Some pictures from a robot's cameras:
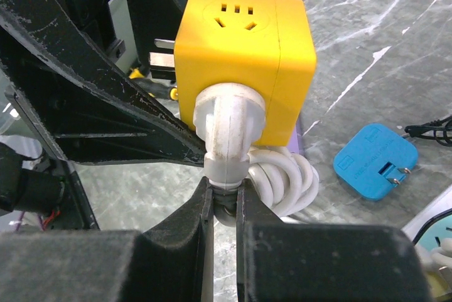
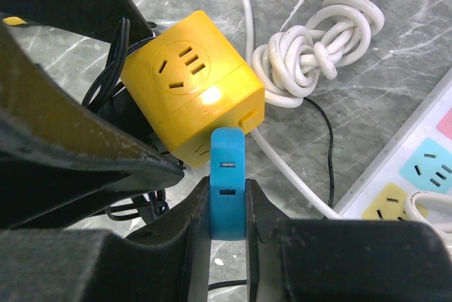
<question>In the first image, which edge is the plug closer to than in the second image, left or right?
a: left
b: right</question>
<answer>b</answer>
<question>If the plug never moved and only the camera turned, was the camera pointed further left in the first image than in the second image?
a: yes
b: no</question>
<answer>a</answer>
